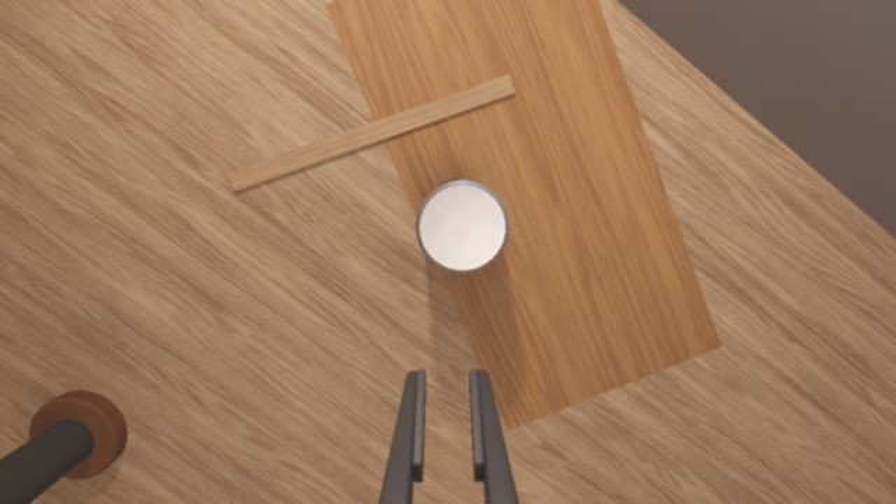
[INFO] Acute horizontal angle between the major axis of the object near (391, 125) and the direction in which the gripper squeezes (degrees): 18°
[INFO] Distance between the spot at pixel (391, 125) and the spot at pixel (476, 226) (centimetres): 15.7 centimetres
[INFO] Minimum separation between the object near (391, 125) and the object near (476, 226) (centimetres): 5.7 centimetres
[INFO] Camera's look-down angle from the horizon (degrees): 81°
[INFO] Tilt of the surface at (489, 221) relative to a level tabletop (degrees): 0°
